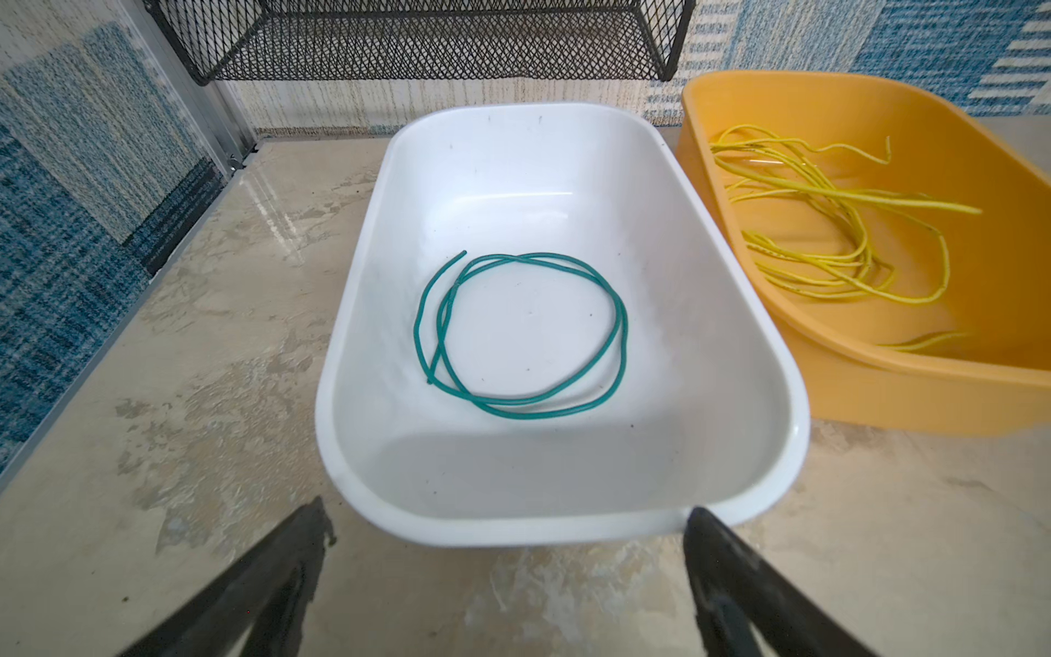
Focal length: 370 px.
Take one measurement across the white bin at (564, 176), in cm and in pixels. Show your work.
True size: about 16.2 cm
Edge pixels: (332, 335), (764, 311)
Size in pixels = sqrt((764 - 332)^2 + (335 - 311)^2) = 433 px
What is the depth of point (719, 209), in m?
0.176
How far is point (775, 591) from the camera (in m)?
0.064
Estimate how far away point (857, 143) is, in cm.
27.6
